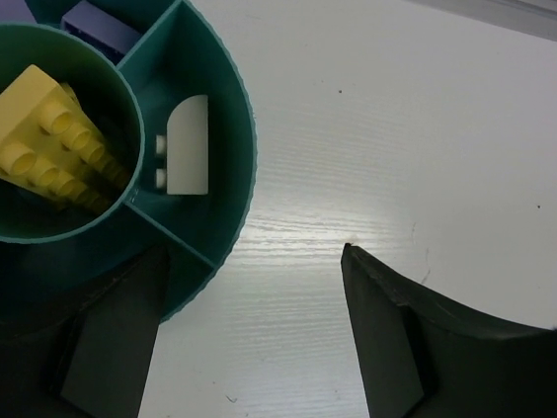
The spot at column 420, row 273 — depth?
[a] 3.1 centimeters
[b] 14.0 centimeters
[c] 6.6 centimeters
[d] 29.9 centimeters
d
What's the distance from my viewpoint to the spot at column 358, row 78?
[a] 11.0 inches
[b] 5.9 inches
a
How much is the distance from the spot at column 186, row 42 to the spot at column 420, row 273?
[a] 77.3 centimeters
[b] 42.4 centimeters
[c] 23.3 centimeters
c
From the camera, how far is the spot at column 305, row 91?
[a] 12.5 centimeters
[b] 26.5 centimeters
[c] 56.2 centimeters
b
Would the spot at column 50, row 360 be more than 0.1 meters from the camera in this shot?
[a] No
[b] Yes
a
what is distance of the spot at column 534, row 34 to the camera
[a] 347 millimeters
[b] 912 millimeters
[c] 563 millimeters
a
